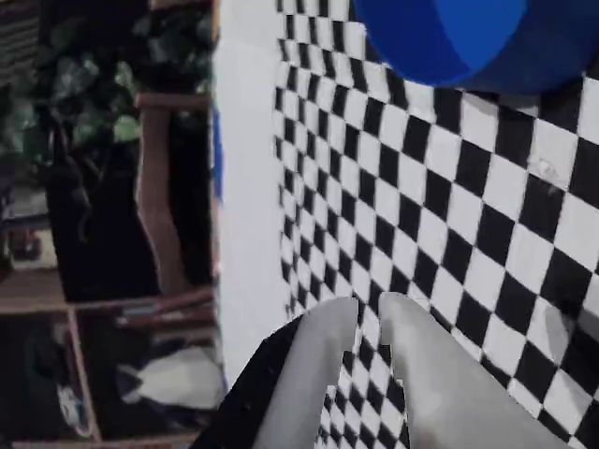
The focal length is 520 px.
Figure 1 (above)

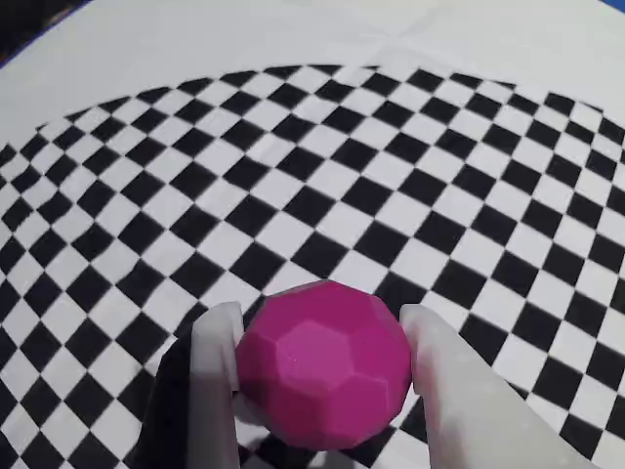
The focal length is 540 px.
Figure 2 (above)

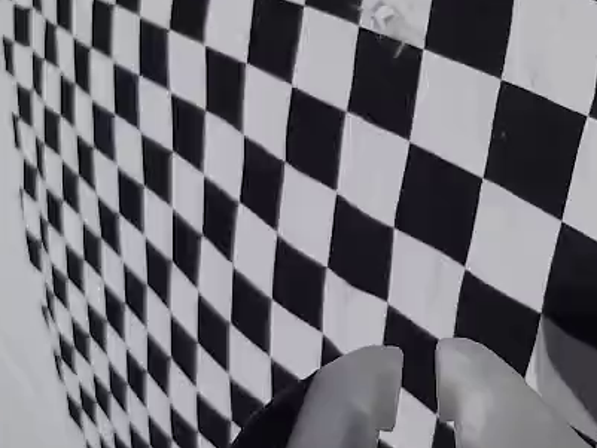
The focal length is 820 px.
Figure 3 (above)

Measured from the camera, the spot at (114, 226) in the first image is 103.8 cm away.
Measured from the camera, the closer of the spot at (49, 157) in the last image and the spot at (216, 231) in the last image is the spot at (216, 231) in the last image.
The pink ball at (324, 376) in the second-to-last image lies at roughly 9.6 cm from the camera.
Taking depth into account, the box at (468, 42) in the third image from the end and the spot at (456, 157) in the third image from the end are 5.0 cm apart.
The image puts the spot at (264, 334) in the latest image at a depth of 23.1 cm.
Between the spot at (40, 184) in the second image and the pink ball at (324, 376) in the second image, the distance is 25.7 cm.
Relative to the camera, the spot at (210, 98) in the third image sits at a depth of 22.6 cm.
